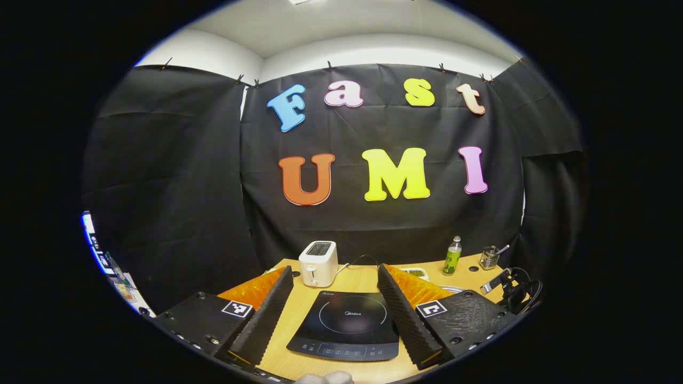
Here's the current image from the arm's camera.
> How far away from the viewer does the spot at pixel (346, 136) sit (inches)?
32.5
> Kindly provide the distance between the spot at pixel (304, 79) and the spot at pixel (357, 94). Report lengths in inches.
14.6
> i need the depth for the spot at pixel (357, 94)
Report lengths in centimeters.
80.0
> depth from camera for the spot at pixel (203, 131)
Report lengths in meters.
0.634
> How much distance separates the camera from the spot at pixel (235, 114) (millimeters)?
820
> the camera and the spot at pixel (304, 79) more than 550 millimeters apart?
yes
